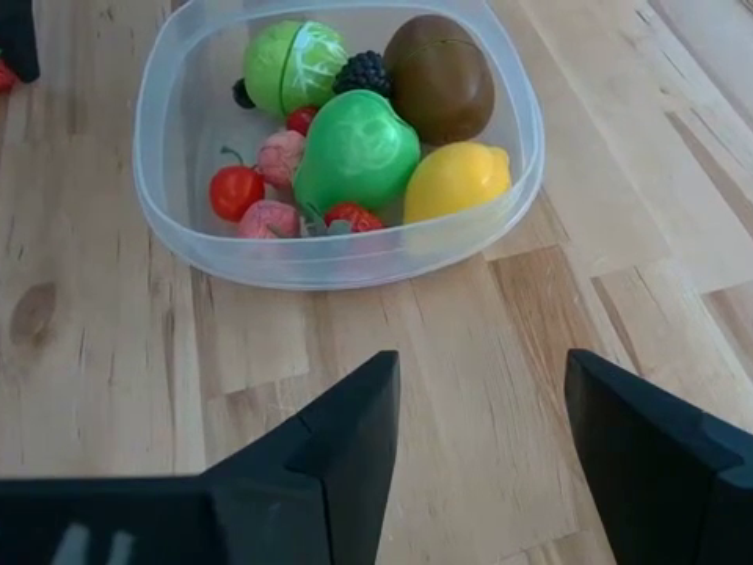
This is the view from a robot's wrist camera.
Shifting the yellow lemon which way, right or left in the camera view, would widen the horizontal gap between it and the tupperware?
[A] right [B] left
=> [A]
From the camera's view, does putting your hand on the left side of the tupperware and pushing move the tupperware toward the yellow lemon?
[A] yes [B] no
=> [A]
